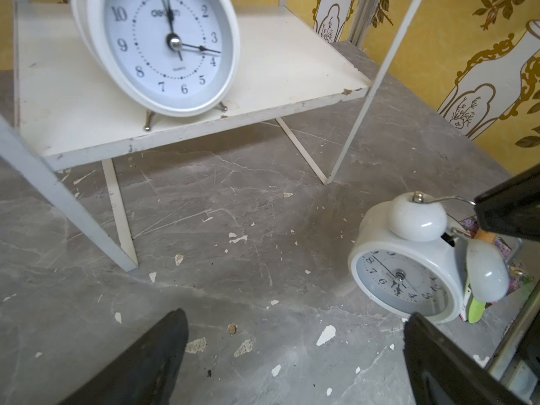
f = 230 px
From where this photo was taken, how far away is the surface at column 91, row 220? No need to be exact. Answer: 7 inches
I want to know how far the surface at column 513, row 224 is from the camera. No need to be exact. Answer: 4 inches
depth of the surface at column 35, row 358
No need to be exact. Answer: 9 inches
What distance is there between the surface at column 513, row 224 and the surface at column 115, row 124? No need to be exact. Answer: 9 inches
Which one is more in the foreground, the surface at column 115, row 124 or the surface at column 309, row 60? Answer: The surface at column 115, row 124
